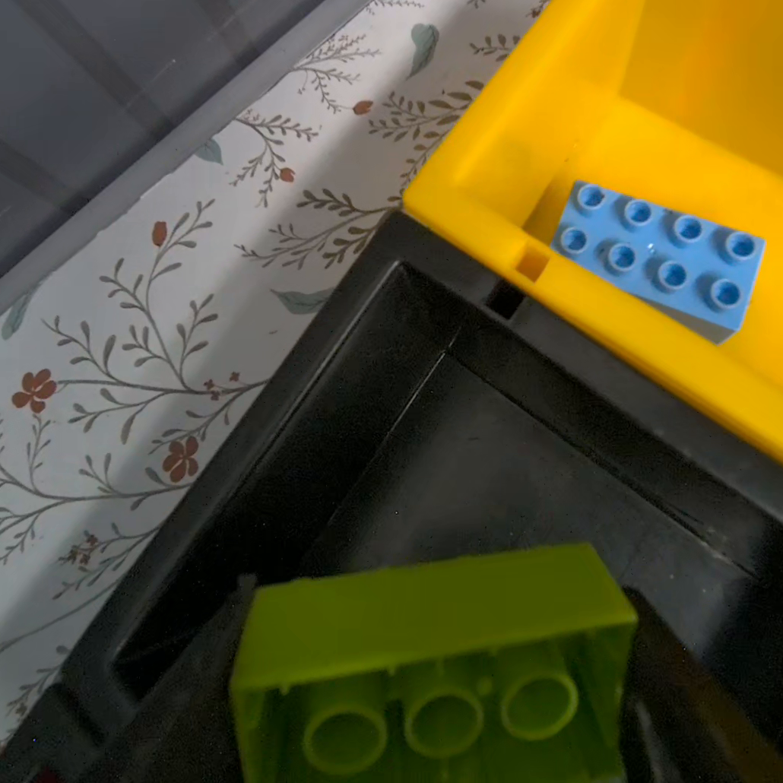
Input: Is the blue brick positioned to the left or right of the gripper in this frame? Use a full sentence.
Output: To bring the tool in line with the blue brick, nudge it right.
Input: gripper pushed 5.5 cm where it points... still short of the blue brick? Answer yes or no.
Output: Yes
